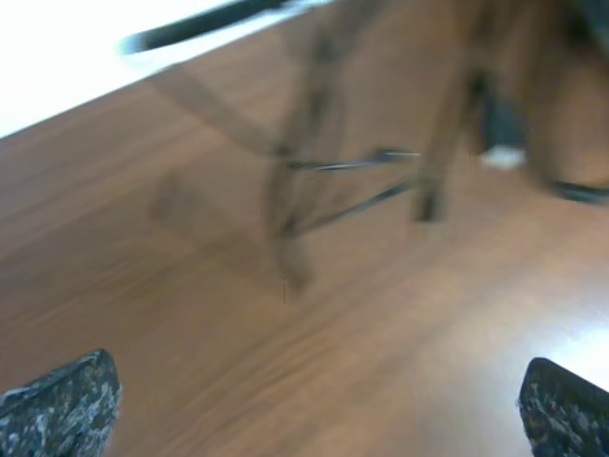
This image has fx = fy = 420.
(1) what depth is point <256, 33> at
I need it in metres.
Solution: roughly 0.607 m
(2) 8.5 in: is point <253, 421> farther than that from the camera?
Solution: yes
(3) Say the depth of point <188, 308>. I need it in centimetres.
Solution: roughly 43.0 cm
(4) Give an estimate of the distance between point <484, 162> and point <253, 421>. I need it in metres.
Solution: roughly 0.404 m
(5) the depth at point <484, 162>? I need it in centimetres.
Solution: roughly 52.6 cm
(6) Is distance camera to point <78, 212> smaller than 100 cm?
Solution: yes
